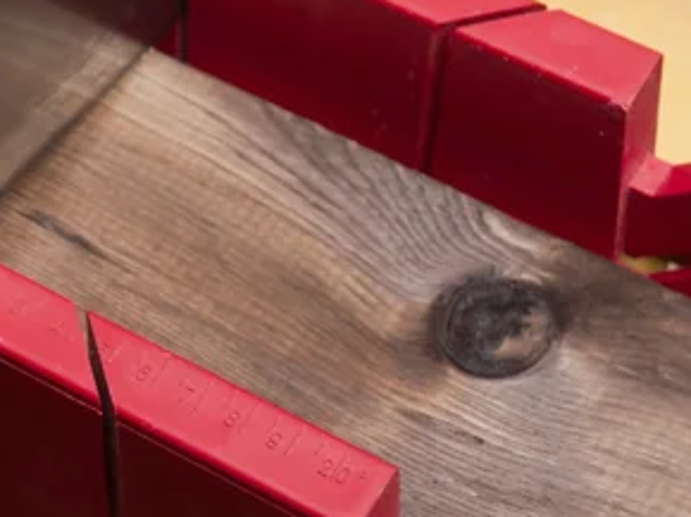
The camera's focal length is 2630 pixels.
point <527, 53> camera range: 55.0 centimetres
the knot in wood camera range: 54.2 centimetres
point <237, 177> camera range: 57.3 centimetres
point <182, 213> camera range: 56.8 centimetres
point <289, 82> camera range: 60.0 centimetres
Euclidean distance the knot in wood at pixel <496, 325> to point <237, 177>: 6.6 centimetres
